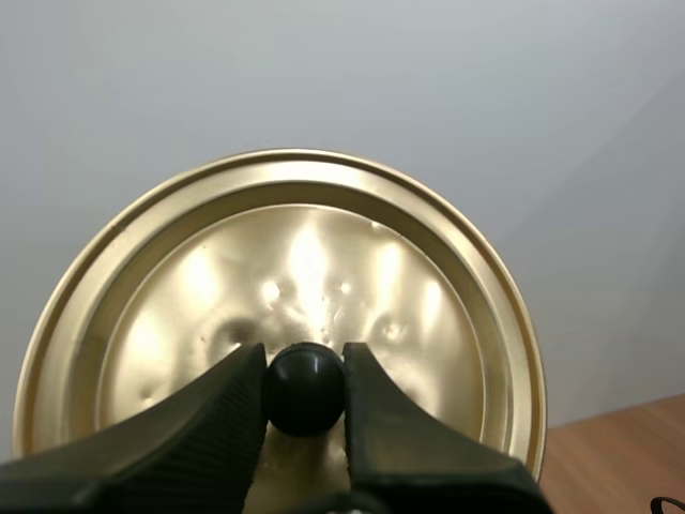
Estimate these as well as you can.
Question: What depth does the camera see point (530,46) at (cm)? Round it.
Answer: roughly 44 centimeters

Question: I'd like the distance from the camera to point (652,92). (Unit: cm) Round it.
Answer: roughly 51 centimeters

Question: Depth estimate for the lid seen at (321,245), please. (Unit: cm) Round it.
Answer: roughly 17 centimeters

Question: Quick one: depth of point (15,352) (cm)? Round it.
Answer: roughly 44 centimeters

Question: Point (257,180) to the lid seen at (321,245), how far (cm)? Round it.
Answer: roughly 4 centimeters

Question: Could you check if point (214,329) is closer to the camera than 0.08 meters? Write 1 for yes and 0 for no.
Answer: 0

